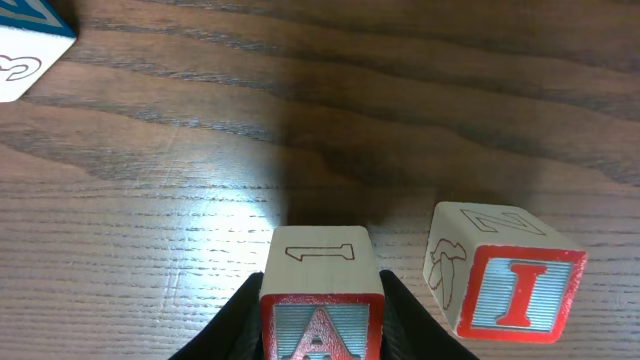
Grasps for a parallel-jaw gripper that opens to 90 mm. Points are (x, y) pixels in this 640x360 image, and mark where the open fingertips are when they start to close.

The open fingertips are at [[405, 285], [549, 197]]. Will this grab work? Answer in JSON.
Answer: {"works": true}

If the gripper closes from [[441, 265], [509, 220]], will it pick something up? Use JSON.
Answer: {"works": false, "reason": "too_narrow"}

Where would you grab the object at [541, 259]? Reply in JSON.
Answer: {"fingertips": [[410, 300], [550, 188]]}

